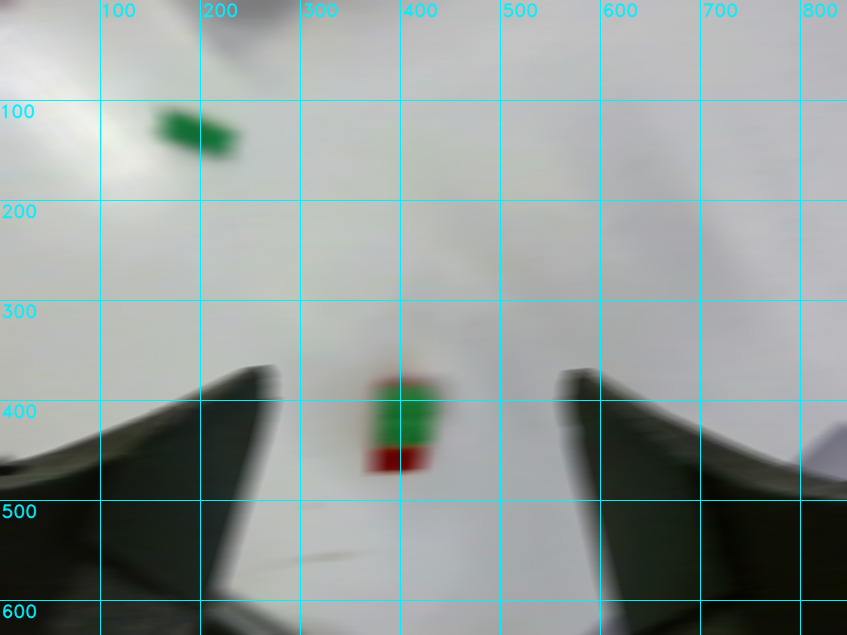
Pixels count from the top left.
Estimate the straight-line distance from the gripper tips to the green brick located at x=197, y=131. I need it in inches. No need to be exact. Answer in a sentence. The separation between the fingertips and the green brick located at x=197, y=131 measures 8in.
